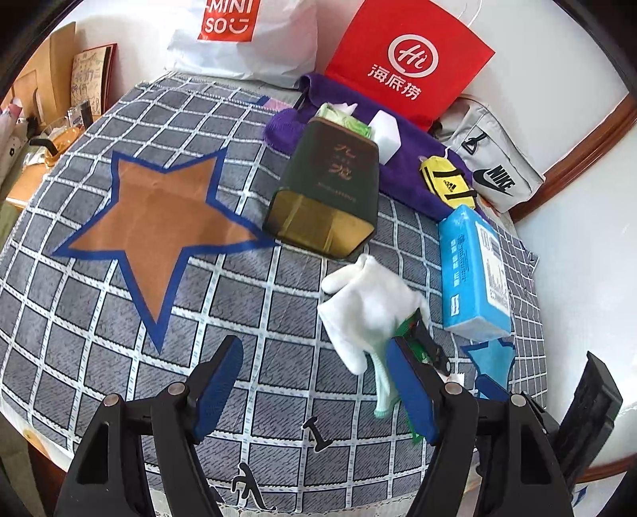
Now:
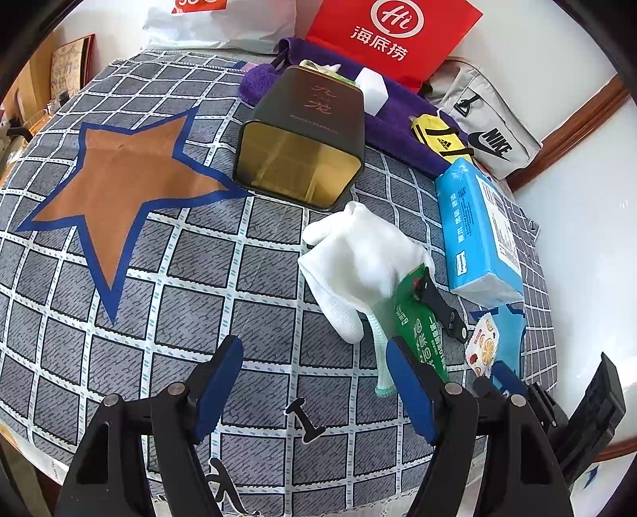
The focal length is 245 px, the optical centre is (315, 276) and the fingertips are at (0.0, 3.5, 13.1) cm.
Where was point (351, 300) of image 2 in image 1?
[358, 341]
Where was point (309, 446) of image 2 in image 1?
[319, 454]
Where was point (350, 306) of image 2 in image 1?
[358, 346]
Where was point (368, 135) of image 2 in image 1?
[381, 185]
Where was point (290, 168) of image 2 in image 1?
[311, 220]
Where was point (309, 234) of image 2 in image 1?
[326, 284]
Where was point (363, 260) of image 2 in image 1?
[370, 309]
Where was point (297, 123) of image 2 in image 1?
[323, 192]
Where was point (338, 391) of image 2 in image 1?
[344, 412]
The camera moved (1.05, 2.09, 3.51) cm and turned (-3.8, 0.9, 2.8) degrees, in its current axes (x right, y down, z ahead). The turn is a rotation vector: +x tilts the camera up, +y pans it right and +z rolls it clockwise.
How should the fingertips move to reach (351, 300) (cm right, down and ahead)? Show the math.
Same point in image 1: (358, 341)
Lens distortion: too large to triangulate
Estimated depth ≈ 13.9 cm
Right of the camera = (x - centre x) · depth / focal length = (351 - 315) · 13.9 / 245 = 2.0 cm
Down from the camera = (y - centre y) · depth / focal length = (300 - 276) · 13.9 / 245 = 1.4 cm
Offset = (right, down, depth) - fingertips = (2.0, 1.4, 13.9) - (0.0, 3.5, 13.1) = (2.0, -2.1, 0.8) cm
Between the fingers? no
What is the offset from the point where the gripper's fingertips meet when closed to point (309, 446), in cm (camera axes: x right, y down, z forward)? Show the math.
Same point in image 1: (319, 454)
Lens distortion: too large to triangulate
Estimated depth ≈ 12.3 cm
Right of the camera ≈ -0.3 cm
Down from the camera ≈ 10.3 cm
Offset = (right, down, depth) - fingertips = (-0.3, 10.3, 12.3) - (0.0, 3.5, 13.1) = (-0.3, 6.8, -0.8) cm
Between the fingers? no
